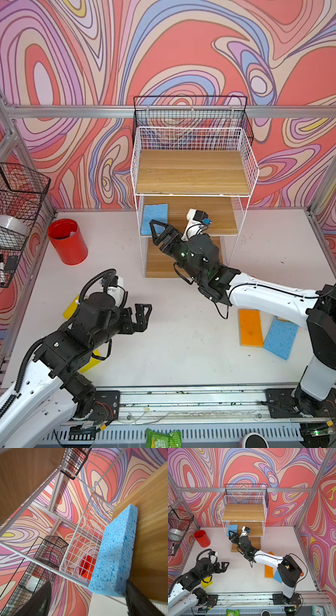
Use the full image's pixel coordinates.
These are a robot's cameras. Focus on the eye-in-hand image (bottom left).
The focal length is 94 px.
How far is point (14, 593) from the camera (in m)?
0.426
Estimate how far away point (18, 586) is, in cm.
41.4
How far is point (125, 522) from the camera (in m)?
0.134
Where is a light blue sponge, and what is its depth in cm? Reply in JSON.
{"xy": [115, 552], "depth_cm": 12.1}
